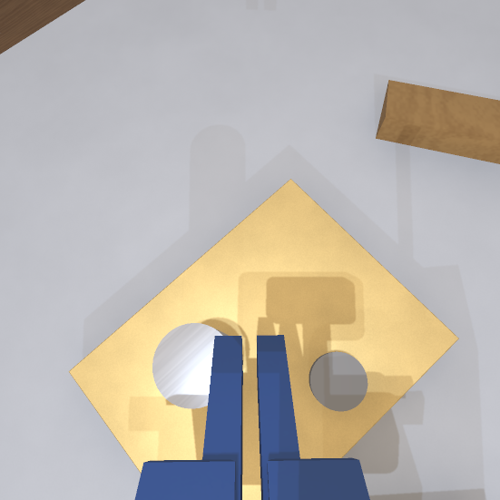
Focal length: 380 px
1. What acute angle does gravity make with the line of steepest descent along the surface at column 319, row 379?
90°
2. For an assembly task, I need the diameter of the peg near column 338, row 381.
3cm
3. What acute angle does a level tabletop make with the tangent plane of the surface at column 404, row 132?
90°
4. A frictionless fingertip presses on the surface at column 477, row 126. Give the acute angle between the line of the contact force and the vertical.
26°
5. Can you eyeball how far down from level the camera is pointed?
74°
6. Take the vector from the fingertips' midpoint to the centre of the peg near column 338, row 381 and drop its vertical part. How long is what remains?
4cm
